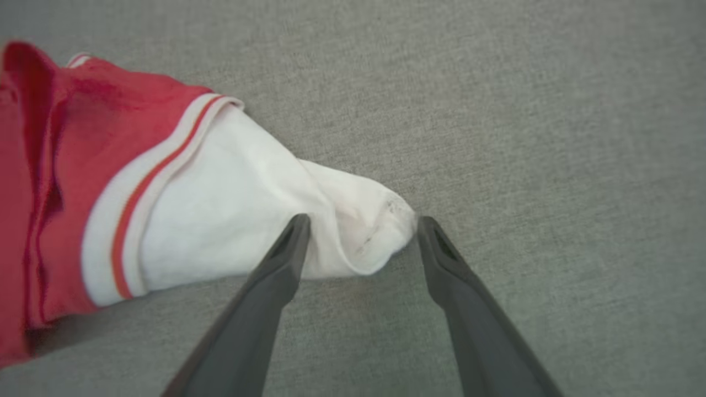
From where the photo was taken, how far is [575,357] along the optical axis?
9.8cm

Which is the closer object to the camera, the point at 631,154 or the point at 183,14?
the point at 631,154

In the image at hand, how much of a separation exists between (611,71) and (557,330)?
0.353 ft

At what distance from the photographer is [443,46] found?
0.377ft

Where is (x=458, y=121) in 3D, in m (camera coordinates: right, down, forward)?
(0.043, -0.031, 0.110)

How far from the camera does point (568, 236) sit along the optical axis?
10.2 cm

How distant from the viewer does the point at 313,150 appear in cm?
11.3

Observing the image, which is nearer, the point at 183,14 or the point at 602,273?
the point at 602,273

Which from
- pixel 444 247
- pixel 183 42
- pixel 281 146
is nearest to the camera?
pixel 444 247

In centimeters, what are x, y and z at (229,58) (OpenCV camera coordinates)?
(-5.6, -6.3, 12.2)

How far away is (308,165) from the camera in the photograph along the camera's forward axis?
0.108 metres

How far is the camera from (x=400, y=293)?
0.345 ft

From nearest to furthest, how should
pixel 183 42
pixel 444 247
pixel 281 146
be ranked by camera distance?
pixel 444 247 < pixel 281 146 < pixel 183 42

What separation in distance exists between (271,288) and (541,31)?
0.146m

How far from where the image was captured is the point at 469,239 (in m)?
0.105

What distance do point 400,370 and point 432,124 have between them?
0.321 feet

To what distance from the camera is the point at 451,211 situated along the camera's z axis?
0.106 metres

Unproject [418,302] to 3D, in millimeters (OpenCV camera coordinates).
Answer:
(26, 41, 104)

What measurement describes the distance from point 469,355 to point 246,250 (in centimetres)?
8.3

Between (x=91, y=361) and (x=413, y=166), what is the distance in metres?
0.168

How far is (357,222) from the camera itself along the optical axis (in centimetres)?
10.3

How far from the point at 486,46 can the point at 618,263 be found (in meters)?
0.101
